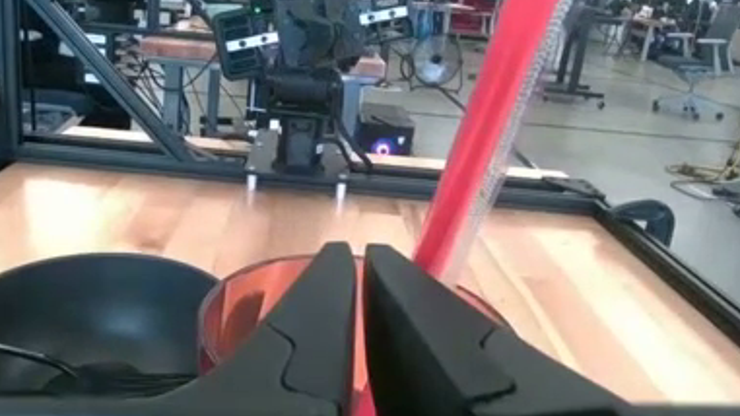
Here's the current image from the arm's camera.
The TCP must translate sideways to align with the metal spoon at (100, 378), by 11.9 centimeters left.
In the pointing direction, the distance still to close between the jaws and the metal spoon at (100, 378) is 19.6 centimeters.
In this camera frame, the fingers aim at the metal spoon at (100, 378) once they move down.
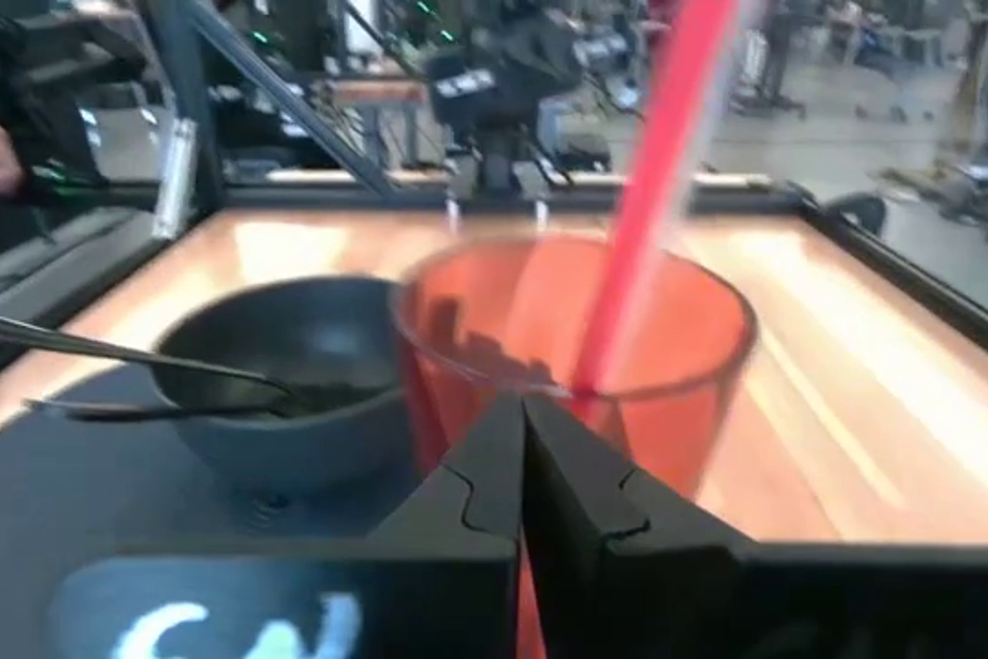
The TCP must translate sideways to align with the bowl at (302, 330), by 10.7 centimeters left.
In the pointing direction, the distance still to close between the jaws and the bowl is 23.8 centimeters.
